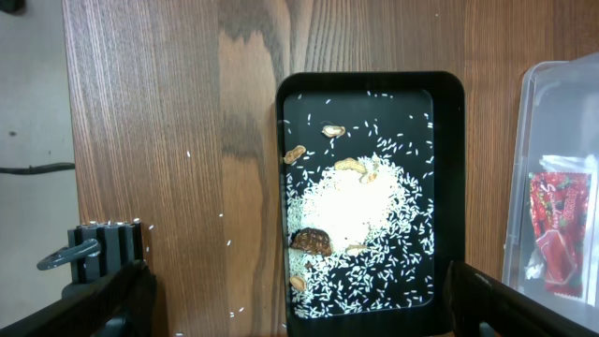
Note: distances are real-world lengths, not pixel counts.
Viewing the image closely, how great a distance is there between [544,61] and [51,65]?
4.375 feet

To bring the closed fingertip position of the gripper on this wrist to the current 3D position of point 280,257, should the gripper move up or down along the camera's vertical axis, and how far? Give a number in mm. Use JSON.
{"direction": "down", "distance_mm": 63}

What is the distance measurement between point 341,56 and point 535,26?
235mm

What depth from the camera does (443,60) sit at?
0.338m

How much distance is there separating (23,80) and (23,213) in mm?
456

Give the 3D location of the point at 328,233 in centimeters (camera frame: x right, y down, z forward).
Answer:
(3.2, 7.0, 33.0)

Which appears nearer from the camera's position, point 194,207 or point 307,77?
point 307,77

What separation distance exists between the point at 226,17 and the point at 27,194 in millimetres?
1152

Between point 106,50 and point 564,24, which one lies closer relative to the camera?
point 106,50

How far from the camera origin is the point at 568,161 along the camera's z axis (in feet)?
1.109

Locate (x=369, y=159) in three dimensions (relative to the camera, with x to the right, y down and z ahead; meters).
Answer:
(0.075, -0.011, 0.331)

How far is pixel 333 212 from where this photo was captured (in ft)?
1.082

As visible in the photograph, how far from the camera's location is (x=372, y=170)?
1.089 ft

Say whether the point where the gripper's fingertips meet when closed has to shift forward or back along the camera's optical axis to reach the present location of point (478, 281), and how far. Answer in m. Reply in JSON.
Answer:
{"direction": "back", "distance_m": 0.017}

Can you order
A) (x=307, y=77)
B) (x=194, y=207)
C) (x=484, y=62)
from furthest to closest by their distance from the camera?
(x=484, y=62), (x=194, y=207), (x=307, y=77)

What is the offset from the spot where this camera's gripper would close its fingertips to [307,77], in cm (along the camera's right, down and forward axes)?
(0.8, -12.1, 19.3)

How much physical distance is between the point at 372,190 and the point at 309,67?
14.9 centimetres

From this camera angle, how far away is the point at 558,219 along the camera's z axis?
33.6cm

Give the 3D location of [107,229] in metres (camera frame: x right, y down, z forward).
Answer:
(-0.186, 0.058, 0.291)

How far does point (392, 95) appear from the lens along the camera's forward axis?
1.083 feet

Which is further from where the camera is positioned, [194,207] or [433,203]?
[433,203]

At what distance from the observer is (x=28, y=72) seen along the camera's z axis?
1.015m

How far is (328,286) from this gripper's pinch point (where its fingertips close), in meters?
0.262

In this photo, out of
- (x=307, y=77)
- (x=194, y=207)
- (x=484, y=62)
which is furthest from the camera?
(x=484, y=62)

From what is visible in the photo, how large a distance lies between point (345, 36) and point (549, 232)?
1.038 feet

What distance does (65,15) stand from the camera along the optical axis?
29.1 cm

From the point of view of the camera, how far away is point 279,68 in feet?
1.043
